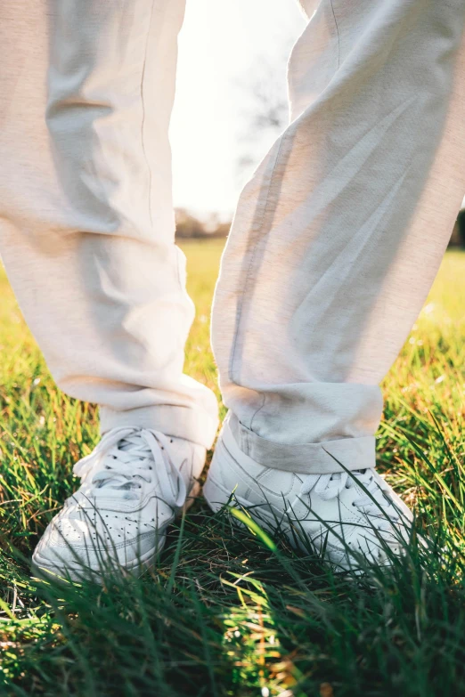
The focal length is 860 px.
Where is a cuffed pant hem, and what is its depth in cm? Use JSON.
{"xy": [305, 452], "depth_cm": 99.9}
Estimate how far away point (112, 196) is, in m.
1.103
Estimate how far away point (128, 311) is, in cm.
113.8
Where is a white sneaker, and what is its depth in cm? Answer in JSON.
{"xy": [314, 506], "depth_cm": 100.4}
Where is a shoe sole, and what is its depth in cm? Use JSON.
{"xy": [97, 577], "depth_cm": 96.9}
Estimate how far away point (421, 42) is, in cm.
91.5
